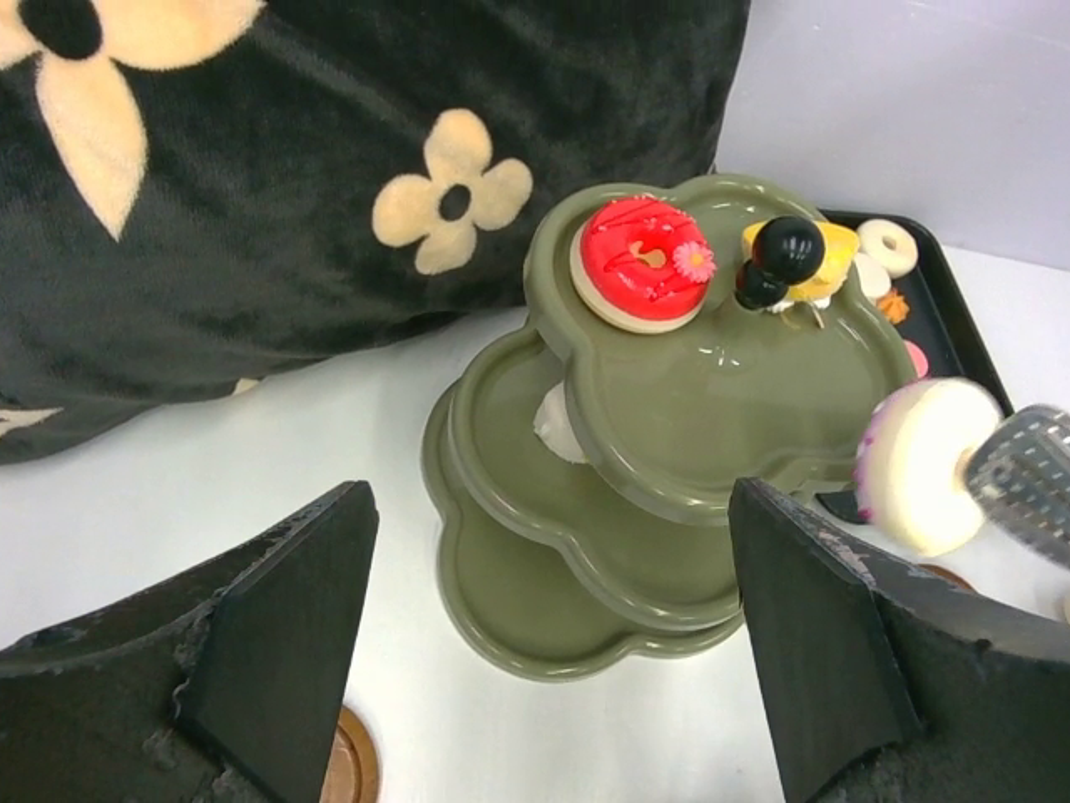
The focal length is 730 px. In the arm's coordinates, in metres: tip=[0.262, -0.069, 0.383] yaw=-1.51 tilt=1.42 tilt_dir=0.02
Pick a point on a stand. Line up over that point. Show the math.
Stand: pixel (677, 419)
Where the gripper would land: (431, 722)
Error right in the picture: about 0.084 m
Error up in the picture: about 0.099 m
Picture right, in the arm's axes = (cos(yaw), sin(yaw)) = (cos(-1.51), sin(-1.51)) = (0.061, -0.998)
Picture up, in the arm's axes = (-sin(yaw), cos(yaw)) = (0.998, 0.061)
Move = error right * picture right + error up * picture up = 0.084 * (0.061, -0.998) + 0.099 * (0.998, 0.061) = (0.104, -0.078) m
Target = tip + move = (0.262, -0.069) + (0.104, -0.078) = (0.366, -0.147) m
Length of the move = sqrt(0.104^2 + (-0.078)^2) = 0.130 m
Lined up to begin with (within 0.02 m)? 0.130 >= 0.02, so no
